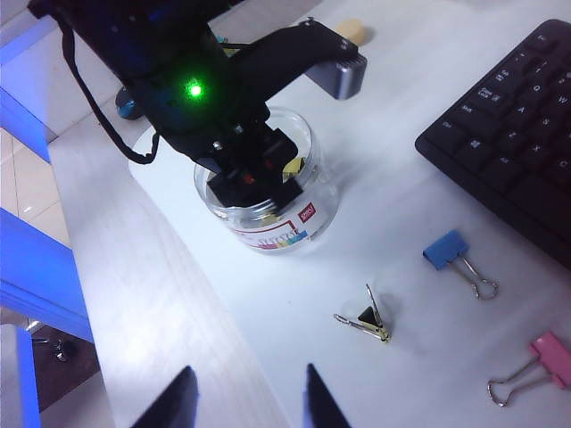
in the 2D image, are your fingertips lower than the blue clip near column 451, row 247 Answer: Yes.
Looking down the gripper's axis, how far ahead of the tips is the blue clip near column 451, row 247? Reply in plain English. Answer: 15.9 cm forward.
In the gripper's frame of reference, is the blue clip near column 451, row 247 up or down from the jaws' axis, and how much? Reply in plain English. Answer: Move the gripper 8.0 cm down.
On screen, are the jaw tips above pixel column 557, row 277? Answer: No.
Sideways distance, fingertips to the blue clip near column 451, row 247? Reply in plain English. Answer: Estimate: 11.2 cm right.
